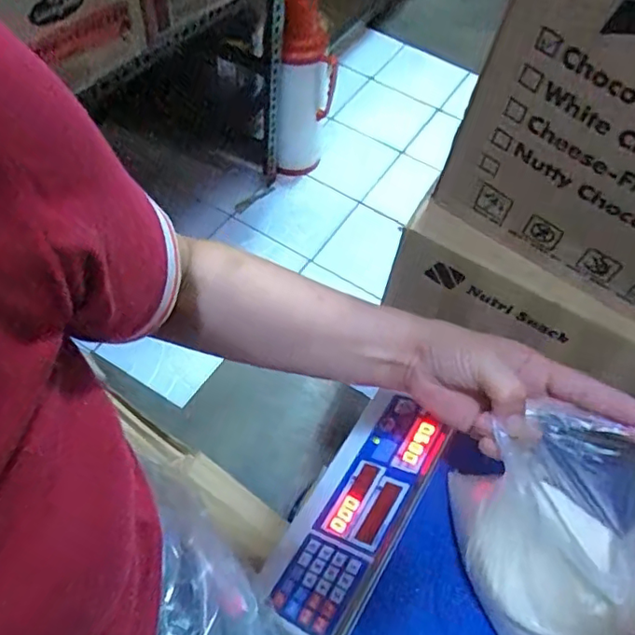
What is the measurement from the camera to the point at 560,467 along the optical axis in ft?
1.21

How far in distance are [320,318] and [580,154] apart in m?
0.35

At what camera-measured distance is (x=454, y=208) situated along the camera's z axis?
2.437ft

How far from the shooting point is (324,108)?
1.14m

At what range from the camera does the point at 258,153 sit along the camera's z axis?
1221 mm

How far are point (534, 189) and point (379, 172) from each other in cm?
76.5

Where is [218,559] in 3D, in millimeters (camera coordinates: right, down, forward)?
(-83, 204, 476)

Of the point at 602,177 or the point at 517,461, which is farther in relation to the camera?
the point at 602,177

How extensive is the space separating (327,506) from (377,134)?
41.31 inches

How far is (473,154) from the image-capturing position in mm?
668

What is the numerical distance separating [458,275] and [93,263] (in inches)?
22.36

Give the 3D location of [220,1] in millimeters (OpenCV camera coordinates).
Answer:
(-130, -424, 775)

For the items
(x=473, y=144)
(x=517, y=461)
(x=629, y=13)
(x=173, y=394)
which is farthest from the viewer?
(x=173, y=394)

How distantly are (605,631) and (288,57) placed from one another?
3.295 ft

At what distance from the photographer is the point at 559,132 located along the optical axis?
567mm

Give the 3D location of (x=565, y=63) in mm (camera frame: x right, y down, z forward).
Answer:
(226, -231, 511)

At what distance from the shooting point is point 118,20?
65.2 centimetres

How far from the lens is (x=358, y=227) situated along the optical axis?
1288mm

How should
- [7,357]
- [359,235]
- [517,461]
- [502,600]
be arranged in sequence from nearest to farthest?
[7,357]
[517,461]
[502,600]
[359,235]

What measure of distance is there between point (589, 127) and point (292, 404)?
64.9cm

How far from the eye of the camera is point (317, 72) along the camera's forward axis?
1079 millimetres

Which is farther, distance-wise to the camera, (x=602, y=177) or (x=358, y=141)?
(x=358, y=141)

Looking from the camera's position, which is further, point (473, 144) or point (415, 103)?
point (415, 103)
